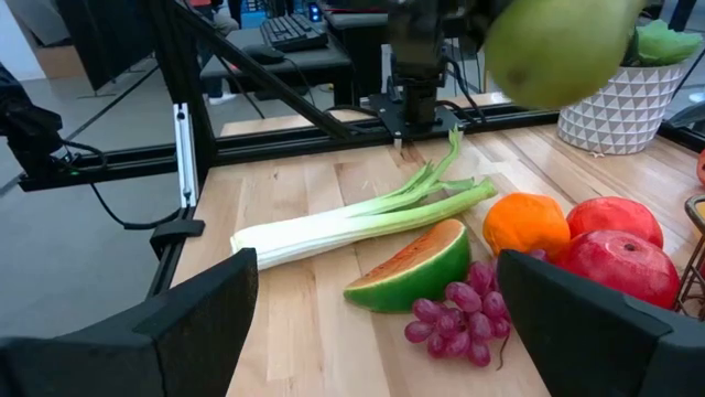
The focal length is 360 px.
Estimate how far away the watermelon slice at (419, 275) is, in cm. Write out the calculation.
Real size ≈ 10.9 cm
Edges: (370, 309), (468, 242)
Apparent size = sqrt((468 - 370)^2 + (309 - 242)^2) = 119 px
Distance = focal length * real size / apparent size = 360 * 10.9 / 119 = 33.0 cm
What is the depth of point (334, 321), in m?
0.32
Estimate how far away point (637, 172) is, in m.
0.49
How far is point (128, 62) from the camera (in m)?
3.70
